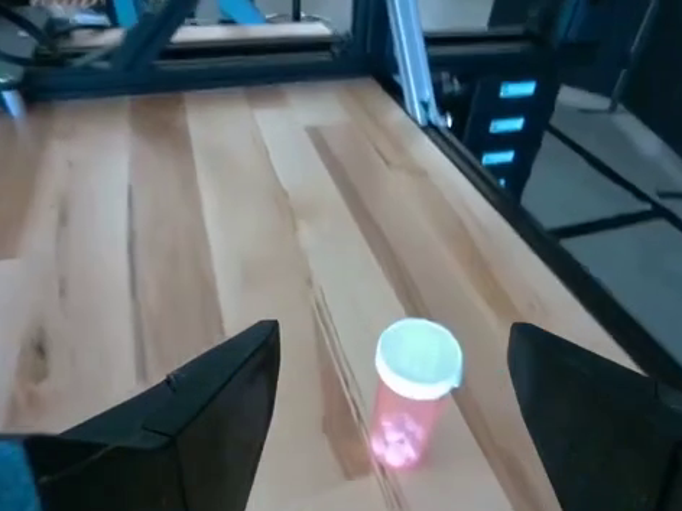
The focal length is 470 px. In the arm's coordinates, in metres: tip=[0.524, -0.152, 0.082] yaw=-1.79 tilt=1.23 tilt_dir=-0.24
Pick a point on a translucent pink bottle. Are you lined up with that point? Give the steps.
Translucent pink bottle: at (409, 393)
Going straight down, the gripper lands at: (378, 506)
Gap right in the image ≈ 0.006 m
Gap up in the image ≈ 0.012 m
Image right, in the arm's axes = (cos(yaw), sin(yaw)) = (cos(-1.79), sin(-1.79)) = (-0.217, -0.976)
Image up, in the arm's axes = (-sin(yaw), cos(yaw)) = (0.976, -0.217)
Move = gap right × image right + gap up × image up = 0.006 × (-0.217, -0.976) + 0.012 × (0.976, -0.217) = (0.010, -0.008) m
Target = tip + move = (0.524, -0.152) + (0.010, -0.008) = (0.534, -0.160) m
Distance to move = √(0.010² + (-0.008)²) = 0.013 m
Lined up (within 0.02 m)? 0.013 < 0.02, so yes
